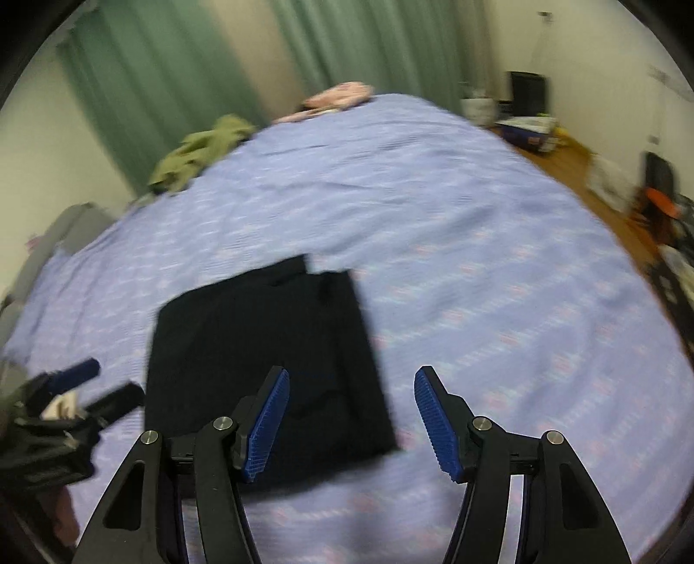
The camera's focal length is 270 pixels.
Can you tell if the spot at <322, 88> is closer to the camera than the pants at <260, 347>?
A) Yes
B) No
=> B
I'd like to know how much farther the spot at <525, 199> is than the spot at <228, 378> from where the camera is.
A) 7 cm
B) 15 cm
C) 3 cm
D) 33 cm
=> A
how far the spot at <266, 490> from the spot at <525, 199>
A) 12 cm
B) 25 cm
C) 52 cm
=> C
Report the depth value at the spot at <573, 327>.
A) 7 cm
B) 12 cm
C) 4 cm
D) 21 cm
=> D
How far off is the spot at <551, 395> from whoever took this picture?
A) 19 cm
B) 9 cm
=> A
